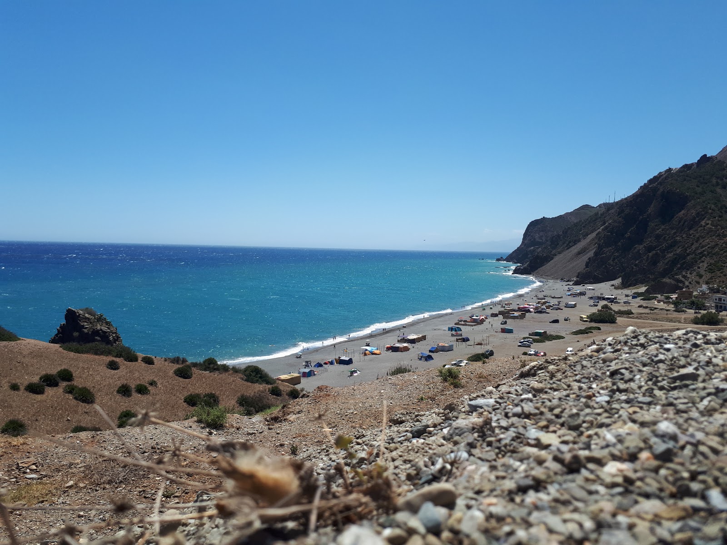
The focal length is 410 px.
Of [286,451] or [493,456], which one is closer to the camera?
[493,456]

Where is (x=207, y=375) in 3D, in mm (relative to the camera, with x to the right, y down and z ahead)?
(-9737, 6468, 25719)

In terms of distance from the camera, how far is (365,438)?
8391 millimetres

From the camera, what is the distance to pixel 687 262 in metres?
76.9

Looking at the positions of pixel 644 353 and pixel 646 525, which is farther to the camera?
pixel 644 353

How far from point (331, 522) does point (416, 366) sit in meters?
34.6

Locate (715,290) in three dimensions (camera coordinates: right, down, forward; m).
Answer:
(52.06, 2.66, 60.81)

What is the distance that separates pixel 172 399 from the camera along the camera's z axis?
21.0 metres

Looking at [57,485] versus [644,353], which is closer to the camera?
[644,353]

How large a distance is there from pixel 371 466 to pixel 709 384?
4.25m

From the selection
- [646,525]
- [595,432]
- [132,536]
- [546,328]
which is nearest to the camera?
[646,525]

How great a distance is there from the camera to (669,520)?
9.10 feet

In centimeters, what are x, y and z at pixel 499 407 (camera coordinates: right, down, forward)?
(206, 204, 621)

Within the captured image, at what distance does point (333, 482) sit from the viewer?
15.7ft

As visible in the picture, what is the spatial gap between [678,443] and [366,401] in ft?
36.9

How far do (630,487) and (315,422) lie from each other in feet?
33.1

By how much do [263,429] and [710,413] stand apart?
459 inches

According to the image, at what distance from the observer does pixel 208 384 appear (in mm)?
23812

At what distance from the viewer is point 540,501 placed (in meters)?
3.13

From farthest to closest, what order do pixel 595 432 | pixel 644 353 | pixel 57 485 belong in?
1. pixel 57 485
2. pixel 644 353
3. pixel 595 432

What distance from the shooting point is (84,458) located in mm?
10180

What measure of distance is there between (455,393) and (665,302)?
63.4 m

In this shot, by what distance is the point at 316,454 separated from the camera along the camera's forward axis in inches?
340
